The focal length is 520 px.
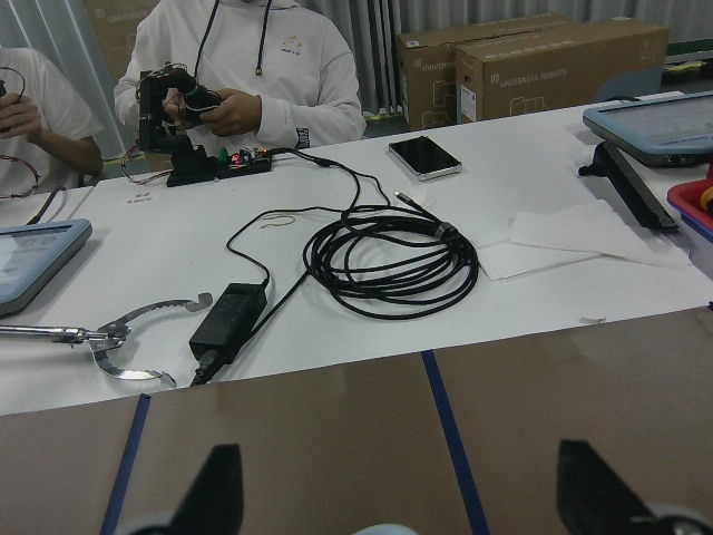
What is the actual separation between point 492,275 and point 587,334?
0.678ft

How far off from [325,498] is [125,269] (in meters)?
0.54

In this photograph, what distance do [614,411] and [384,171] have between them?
24.58 inches

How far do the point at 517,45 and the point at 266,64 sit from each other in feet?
5.55

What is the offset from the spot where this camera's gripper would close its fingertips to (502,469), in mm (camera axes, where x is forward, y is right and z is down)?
(180, 83, 75)

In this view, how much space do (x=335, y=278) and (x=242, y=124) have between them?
0.65 m

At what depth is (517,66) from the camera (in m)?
2.35

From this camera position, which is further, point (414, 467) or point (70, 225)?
point (70, 225)

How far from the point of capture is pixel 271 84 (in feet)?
4.00

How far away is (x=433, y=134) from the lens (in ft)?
3.33

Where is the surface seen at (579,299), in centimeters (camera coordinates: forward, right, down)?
(57.6, 24.6, 3.5)

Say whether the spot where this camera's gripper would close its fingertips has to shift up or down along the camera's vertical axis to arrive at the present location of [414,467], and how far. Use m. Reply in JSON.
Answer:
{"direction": "down", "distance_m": 0.077}

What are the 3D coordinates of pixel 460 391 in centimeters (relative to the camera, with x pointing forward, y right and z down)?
(39.7, 7.8, 9.5)

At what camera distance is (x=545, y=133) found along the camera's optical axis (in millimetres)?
953

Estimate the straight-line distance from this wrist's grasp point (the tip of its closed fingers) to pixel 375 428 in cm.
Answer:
22.7

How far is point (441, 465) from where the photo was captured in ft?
1.15

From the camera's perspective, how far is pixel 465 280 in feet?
2.06

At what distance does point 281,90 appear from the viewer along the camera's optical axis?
122.6 centimetres

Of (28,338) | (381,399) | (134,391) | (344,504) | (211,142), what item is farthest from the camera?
(211,142)

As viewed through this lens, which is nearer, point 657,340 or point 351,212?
point 657,340

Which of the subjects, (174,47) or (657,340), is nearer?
(657,340)

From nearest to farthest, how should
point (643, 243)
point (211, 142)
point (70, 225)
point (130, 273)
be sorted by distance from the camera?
1. point (643, 243)
2. point (130, 273)
3. point (70, 225)
4. point (211, 142)

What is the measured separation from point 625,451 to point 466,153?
66.8 centimetres

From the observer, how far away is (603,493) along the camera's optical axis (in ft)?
0.39

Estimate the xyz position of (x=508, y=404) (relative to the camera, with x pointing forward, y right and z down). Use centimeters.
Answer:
(38.2, 11.0, 10.0)

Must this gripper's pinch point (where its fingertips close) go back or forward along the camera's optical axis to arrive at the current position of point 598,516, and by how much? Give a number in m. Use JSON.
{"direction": "back", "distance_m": 0.040}

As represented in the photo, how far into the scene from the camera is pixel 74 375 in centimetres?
57.8
